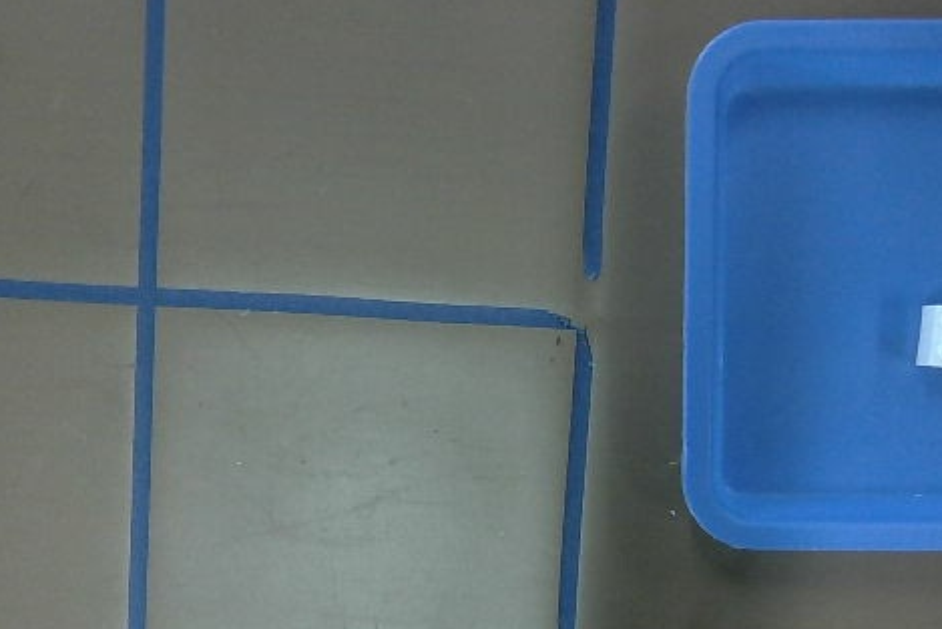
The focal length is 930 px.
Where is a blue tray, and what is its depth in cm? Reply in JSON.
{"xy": [886, 167], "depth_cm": 49.1}
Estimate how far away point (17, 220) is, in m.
0.510
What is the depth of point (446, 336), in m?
0.508
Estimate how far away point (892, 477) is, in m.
0.506
